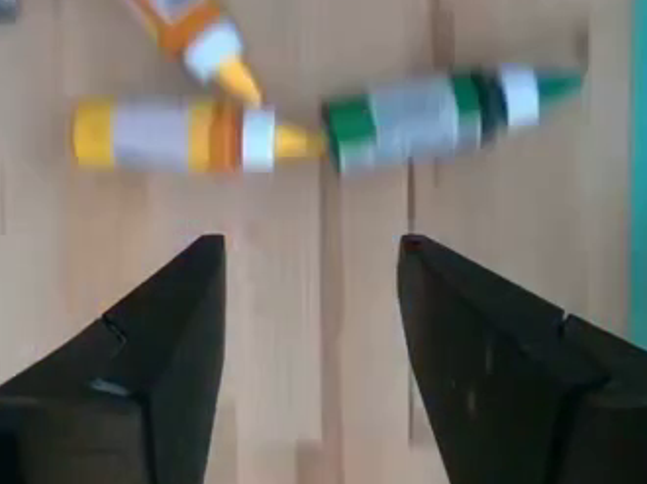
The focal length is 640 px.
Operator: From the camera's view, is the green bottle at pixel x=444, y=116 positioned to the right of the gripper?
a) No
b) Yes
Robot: b)
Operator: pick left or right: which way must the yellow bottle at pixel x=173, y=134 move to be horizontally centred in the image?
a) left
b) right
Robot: b)
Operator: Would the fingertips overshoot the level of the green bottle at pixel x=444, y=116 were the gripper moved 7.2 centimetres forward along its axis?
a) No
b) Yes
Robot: a)
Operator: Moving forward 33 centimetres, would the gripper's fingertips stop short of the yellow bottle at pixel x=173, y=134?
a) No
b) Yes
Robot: a)
